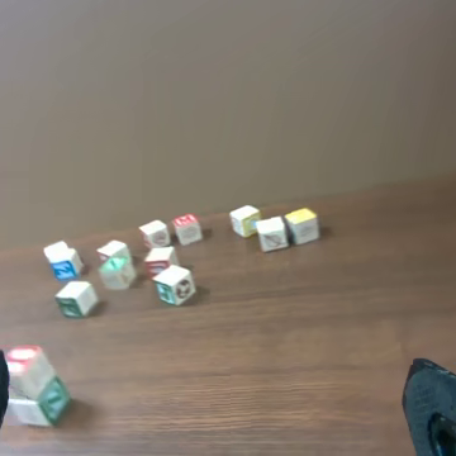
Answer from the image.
- For the tower to have a smaller x coordinate than the yellow-faced cube near 302,224, which way must the x-axis increase across the image: right or left? Format: JSON
- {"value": "right"}
- Suppose the robot is aiming for the tower but is positioned above the yellow-faced cube near 302,224 by mistake. To fix this, should it move left or right? Format: JSON
- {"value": "left"}
- If this image loads line by line from the bottom up, which of the tower or the yellow-faced cube near 302,224 appears on screen first? Format: JSON
- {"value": "the tower"}
